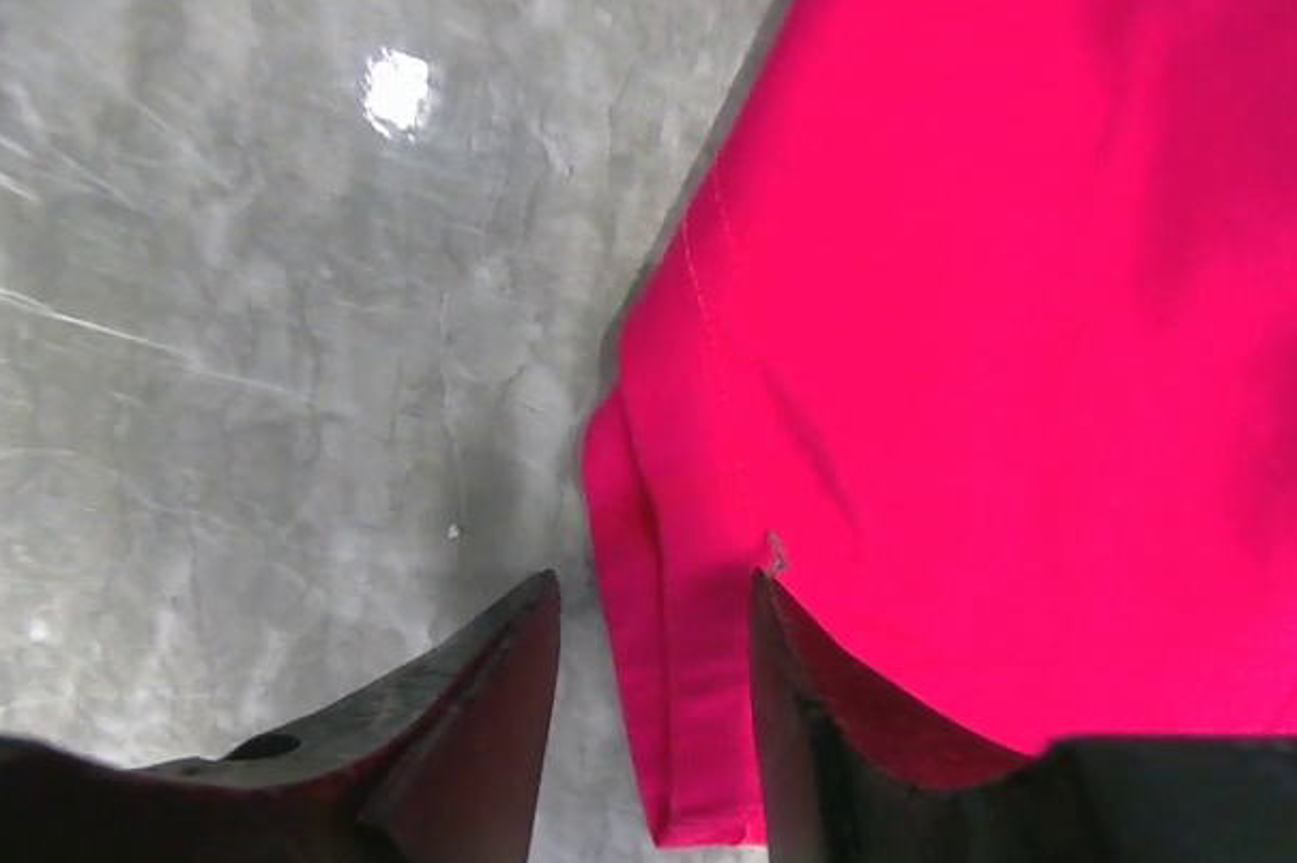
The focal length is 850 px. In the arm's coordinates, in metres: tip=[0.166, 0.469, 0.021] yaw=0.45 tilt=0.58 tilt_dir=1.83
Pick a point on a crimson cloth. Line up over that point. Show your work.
Crimson cloth: pixel (986, 344)
Where the gripper would land: (649, 591)
Error right in the picture ≈ 0.058 m
Error up in the picture ≈ 0.043 m
Picture right, in the arm's axes = (cos(yaw), sin(yaw)) = (cos(0.45), sin(0.45)) = (0.900, 0.435)
Picture up, in the arm's axes = (-sin(yaw), cos(yaw)) = (-0.435, 0.900)
Move = error right × picture right + error up × picture up = 0.058 × (0.900, 0.435) + 0.043 × (-0.435, 0.900) = (0.033, 0.064) m
New position = tip + move = (0.166, 0.469) + (0.033, 0.064) = (0.199, 0.533) m
Distance to move = √(0.033² + 0.064²) = 0.072 m
Lined up before the move (within 0.02 m)? 0.072 ≥ 0.02, so no
